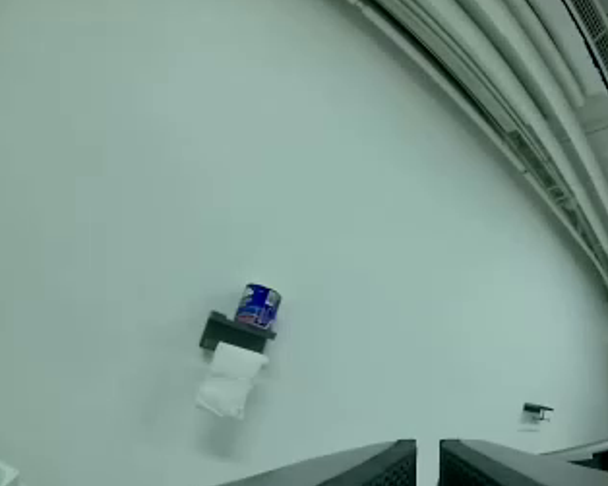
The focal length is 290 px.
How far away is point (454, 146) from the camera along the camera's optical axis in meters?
1.409

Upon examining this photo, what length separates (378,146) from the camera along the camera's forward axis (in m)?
1.187

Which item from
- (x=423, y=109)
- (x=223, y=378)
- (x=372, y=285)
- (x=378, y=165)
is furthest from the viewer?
(x=423, y=109)

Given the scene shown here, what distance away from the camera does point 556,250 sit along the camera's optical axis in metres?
1.734

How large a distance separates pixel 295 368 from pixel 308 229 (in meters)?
0.439

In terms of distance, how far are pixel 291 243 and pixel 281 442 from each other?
0.605 meters

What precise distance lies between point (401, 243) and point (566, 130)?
1214mm

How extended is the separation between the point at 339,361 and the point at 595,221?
220.1 cm

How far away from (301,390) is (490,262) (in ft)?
3.837

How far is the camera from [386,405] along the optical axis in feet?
3.027

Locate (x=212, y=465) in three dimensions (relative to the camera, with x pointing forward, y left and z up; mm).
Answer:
(702, 299, -578)

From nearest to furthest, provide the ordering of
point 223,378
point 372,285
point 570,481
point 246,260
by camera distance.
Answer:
point 570,481, point 223,378, point 246,260, point 372,285

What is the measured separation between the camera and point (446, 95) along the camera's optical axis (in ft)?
4.885

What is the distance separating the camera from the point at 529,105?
46.96 inches

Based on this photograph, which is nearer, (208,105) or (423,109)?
(208,105)

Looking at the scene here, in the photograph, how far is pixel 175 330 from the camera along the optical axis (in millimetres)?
777

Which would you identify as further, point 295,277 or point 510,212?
point 510,212

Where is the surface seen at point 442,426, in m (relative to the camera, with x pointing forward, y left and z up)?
(0.978, -0.535, -0.780)

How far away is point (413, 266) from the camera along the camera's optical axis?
44.02 inches

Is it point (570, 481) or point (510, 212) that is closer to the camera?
point (570, 481)

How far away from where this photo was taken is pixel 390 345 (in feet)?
3.251

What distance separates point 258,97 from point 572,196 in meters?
2.127

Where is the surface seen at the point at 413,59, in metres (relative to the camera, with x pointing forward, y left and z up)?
(1.310, -0.462, 0.934)
